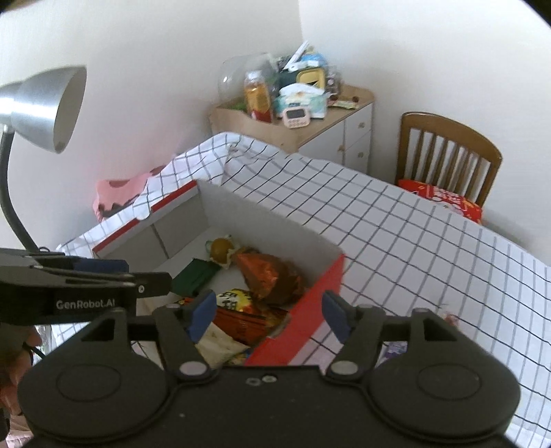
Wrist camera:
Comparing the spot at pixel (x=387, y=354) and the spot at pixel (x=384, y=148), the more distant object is the spot at pixel (x=384, y=148).
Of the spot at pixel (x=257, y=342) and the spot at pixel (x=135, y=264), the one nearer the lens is the spot at pixel (x=257, y=342).
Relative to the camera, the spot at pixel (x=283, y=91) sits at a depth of 750 millimeters.
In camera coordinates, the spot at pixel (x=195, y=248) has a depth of 438 millimeters.
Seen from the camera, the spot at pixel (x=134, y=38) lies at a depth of 467 millimeters.
